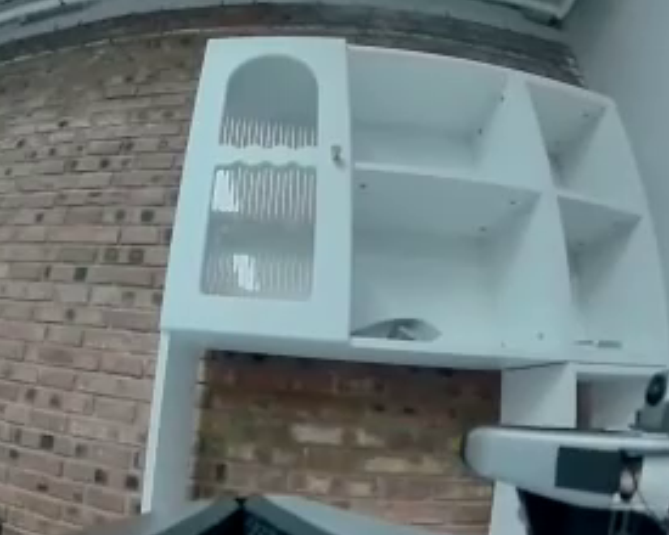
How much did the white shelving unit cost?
Can't tell from the photo.

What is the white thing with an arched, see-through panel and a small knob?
A cabinet door.

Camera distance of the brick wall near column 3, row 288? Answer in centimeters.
76.7

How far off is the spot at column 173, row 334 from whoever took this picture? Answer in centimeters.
53.1

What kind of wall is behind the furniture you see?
The furniture stands in front of a brick-patterned wall.

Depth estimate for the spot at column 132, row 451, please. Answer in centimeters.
70.6

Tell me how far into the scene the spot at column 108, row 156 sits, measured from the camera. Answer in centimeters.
93.8

